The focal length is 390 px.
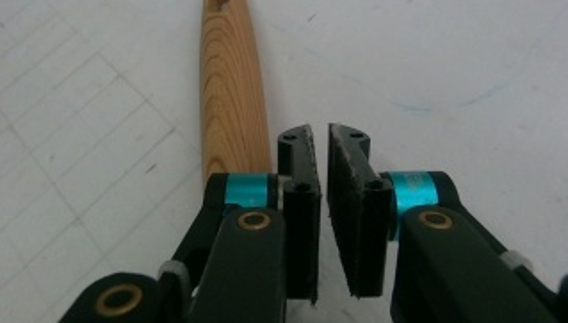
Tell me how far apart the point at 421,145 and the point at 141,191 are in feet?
0.327

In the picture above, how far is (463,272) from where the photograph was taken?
54 mm

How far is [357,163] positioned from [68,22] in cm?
16.7

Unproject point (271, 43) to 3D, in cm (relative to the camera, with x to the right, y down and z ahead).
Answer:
(-0.5, -4.8, 15.6)

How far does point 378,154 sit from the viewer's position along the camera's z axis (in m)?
0.132

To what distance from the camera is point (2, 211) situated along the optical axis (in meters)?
0.147

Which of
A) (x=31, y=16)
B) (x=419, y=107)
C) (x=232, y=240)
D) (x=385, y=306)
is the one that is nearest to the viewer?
(x=232, y=240)

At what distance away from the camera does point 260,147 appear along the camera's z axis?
0.127 meters

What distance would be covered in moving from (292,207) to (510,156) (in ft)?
0.289

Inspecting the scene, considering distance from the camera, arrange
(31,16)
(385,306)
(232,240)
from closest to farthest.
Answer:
(232,240)
(385,306)
(31,16)

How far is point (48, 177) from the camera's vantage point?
0.149 m

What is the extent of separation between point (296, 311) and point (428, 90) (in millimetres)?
87

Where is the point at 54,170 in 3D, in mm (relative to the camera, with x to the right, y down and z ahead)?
(-90, 3, 150)

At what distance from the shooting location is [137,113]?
0.504 feet

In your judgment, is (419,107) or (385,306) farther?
(419,107)

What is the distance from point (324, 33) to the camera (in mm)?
154

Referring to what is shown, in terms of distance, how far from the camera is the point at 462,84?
0.137m

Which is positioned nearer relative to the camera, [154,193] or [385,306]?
[385,306]

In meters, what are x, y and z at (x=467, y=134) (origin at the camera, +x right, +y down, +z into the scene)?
(0.061, -0.009, 0.130)

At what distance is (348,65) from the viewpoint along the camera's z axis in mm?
147

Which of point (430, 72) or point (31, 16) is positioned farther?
point (31, 16)

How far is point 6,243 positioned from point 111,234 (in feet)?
0.137

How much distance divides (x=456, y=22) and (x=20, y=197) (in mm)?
181
